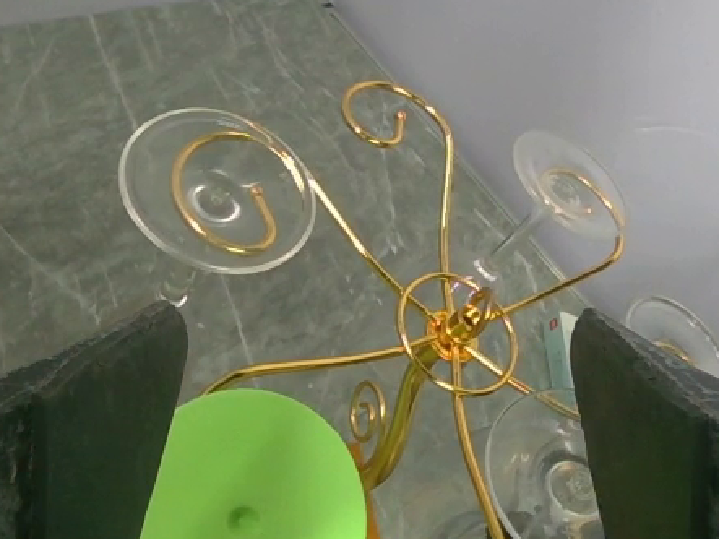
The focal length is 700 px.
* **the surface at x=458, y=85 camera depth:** 0.928 m.
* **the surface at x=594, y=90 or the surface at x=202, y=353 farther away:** The surface at x=594, y=90.
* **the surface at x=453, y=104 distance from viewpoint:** 0.945 m.
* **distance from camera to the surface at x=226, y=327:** 0.620 m.
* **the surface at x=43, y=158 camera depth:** 0.624 m.
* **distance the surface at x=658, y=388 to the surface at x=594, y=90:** 0.787 m.
